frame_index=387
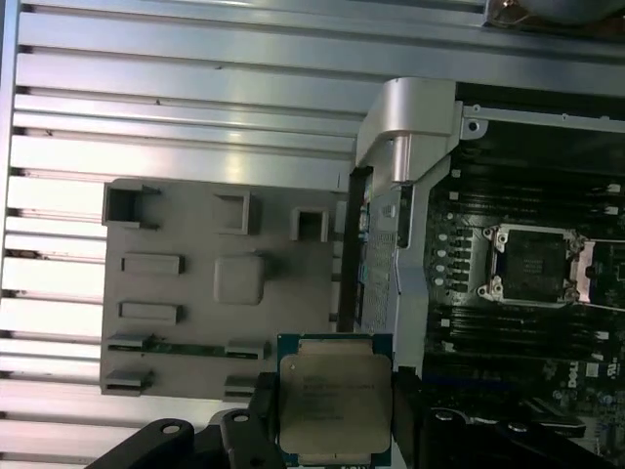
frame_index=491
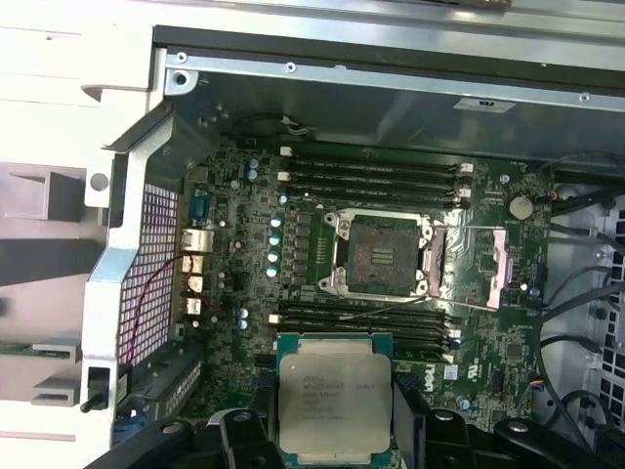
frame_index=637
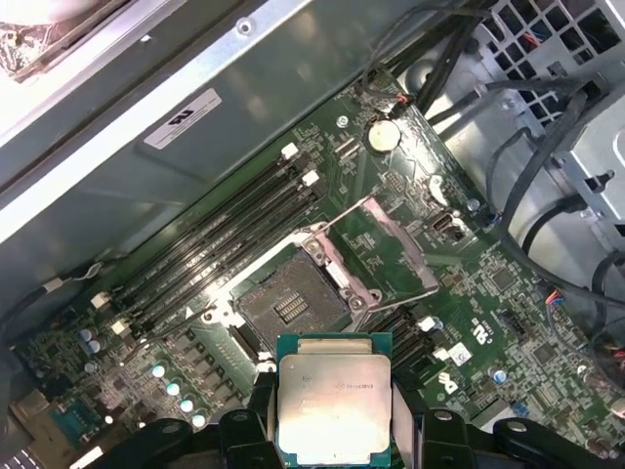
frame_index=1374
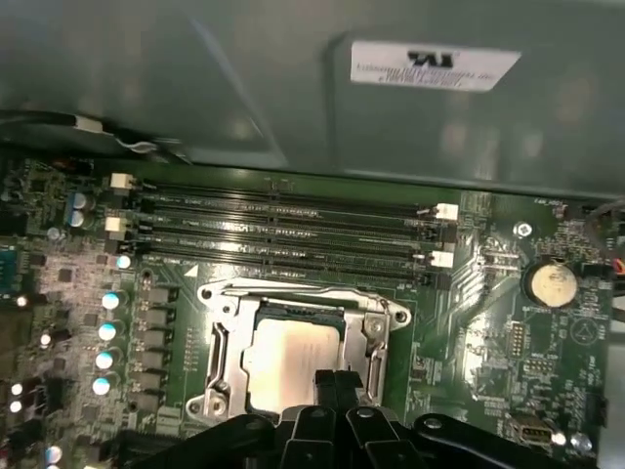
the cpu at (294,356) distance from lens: 18.1 cm
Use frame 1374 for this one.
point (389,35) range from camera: 6.8 cm
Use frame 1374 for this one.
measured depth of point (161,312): 18.7 cm
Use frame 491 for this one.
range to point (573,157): 30.4 cm
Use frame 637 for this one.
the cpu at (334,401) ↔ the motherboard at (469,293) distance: 14.8 cm
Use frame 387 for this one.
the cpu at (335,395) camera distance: 14.8 cm
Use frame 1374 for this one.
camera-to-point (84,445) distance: 19.5 cm
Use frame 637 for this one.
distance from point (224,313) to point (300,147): 11.7 cm
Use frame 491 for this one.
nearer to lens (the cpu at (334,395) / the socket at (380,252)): The cpu
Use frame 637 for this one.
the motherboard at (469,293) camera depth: 25.6 cm
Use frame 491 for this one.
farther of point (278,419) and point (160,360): Point (160,360)
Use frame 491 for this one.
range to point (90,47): 17.6 cm
